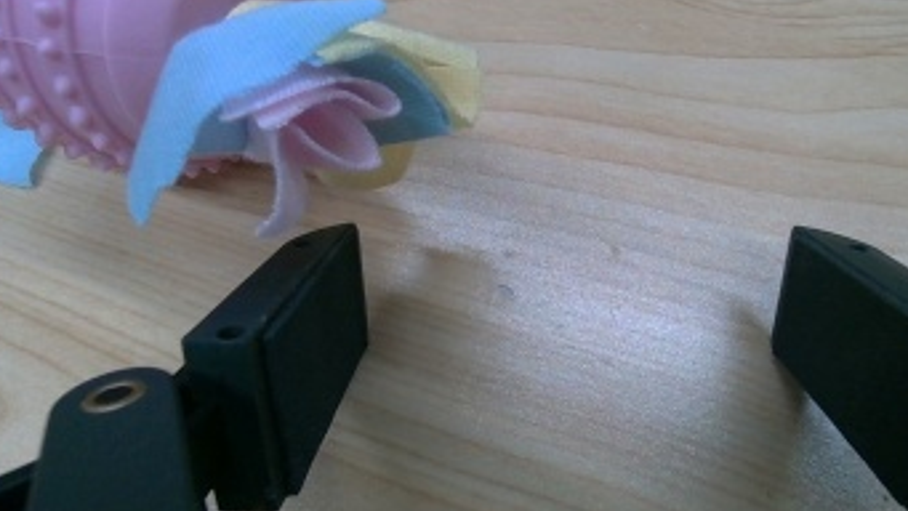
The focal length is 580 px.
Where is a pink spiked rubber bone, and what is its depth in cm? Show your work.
Position in the image: (307, 113)
Edges: (267, 161), (399, 98)
Size in pixels = √((399 − 267)² + (161 − 98)²) = 146 px
True size ≈ 1.5 cm
Depth = focal length × true size ÷ size in pixels = 580 × 1.5 ÷ 146 = 6.0 cm
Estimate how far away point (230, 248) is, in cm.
11.1
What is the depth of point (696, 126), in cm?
12.5
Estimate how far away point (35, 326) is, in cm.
10.3
